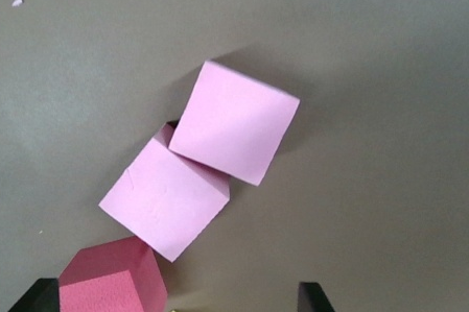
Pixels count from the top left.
Is the pale pink cube @ (237, 118) farther left than the robot hand?
a. Yes
b. No
b. No
In the wrist camera image, does the pink block @ (112, 285) need to be moved right or left to be at the pale pink cube @ (237, 118)?
a. right
b. left
a. right
Considering only the image's vertical axis, to reach the pale pink cube @ (237, 118), which way does the pink block @ (112, 285) need to move?
a. up
b. down
a. up
